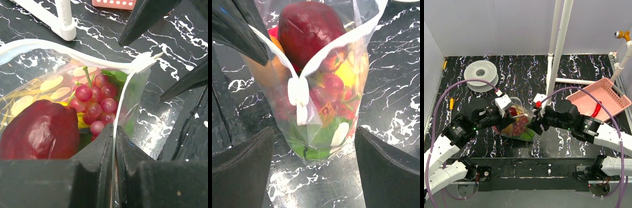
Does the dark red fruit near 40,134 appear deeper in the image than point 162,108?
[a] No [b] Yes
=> a
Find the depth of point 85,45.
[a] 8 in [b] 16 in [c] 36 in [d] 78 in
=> b
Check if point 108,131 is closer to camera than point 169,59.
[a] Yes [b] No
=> a
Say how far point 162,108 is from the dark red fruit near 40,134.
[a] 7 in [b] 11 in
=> b
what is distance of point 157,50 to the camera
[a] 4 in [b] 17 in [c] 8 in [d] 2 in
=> b
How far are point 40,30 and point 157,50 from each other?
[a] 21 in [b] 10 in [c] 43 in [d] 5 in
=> b
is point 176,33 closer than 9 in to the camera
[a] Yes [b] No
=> b
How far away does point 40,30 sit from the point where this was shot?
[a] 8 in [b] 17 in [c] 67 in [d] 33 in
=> b
